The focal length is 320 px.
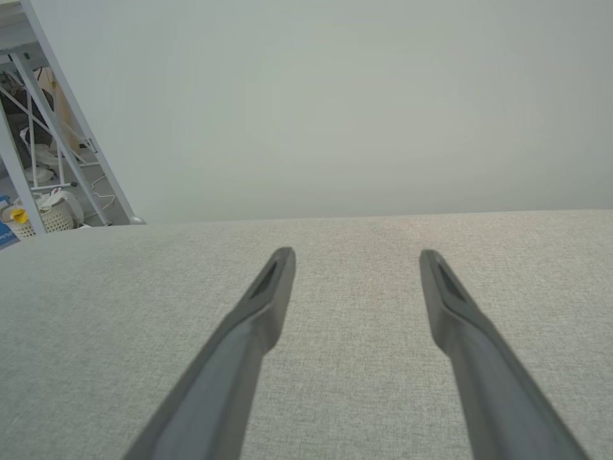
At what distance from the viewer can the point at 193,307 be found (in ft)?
1.005

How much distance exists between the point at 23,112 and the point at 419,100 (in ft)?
7.846

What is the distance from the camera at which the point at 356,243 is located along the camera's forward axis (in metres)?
0.351

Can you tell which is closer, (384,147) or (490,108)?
(490,108)

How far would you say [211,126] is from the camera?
62.4cm

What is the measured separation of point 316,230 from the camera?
0.393 meters

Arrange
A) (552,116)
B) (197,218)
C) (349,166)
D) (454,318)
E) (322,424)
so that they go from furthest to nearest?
(197,218) → (349,166) → (552,116) → (322,424) → (454,318)

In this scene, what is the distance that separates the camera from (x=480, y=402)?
0.194ft

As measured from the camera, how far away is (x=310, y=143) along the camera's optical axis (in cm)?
57.3

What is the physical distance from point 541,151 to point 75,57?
861 mm

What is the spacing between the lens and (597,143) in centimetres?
41.7

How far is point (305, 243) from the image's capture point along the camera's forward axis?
370mm

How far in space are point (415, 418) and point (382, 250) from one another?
0.173 meters

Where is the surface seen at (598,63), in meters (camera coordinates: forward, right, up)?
(0.368, 0.395, 0.227)

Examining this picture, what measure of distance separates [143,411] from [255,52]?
0.509m

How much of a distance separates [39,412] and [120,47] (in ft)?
1.968

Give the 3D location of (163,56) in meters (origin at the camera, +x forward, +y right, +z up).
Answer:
(0.578, -0.251, 0.306)

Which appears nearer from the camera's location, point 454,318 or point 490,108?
point 454,318

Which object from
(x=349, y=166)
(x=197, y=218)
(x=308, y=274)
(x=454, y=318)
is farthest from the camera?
(x=197, y=218)

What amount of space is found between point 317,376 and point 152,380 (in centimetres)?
12.6

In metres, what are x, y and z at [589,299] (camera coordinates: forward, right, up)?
(0.231, 0.234, -0.059)

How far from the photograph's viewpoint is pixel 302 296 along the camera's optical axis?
11.38 inches

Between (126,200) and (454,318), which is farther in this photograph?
(126,200)
